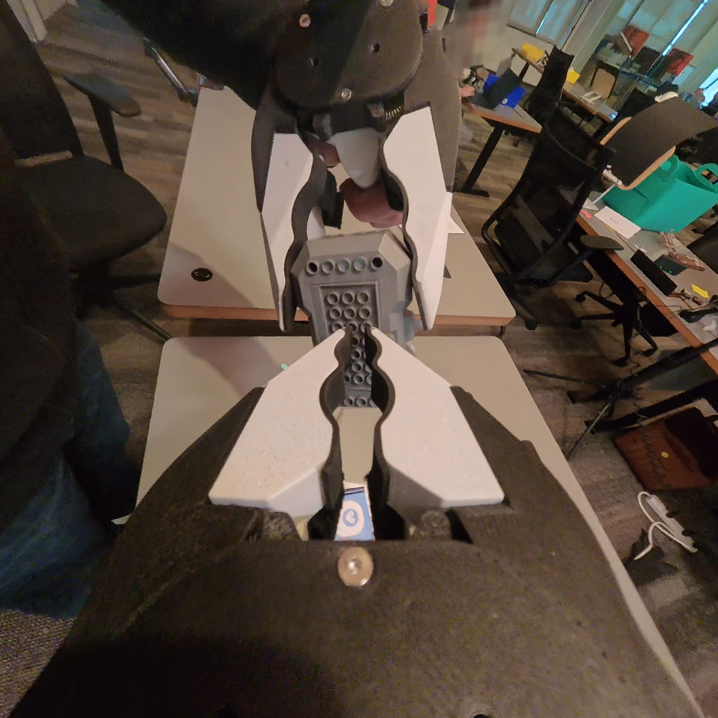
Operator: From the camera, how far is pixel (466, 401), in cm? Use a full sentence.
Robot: Along the camera's viewing axis, pixel (466, 401) is 9 cm out.
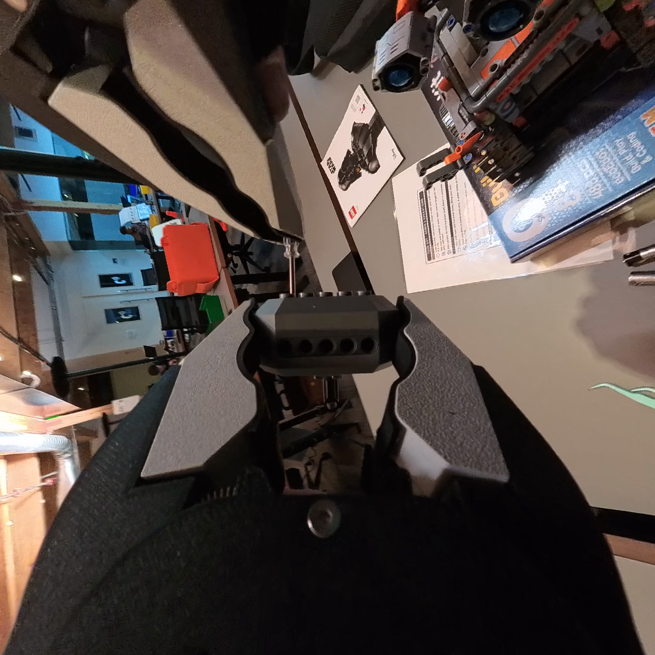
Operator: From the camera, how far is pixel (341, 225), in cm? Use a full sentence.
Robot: Along the camera's viewing axis, pixel (341, 225) is 66 cm out.
